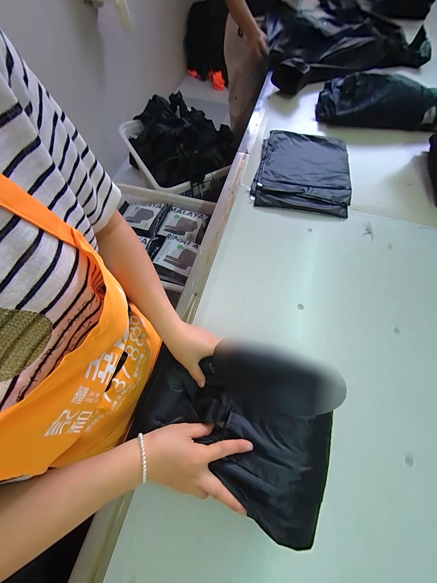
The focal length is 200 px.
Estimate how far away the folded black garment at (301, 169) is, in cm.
67.8
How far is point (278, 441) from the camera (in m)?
0.299
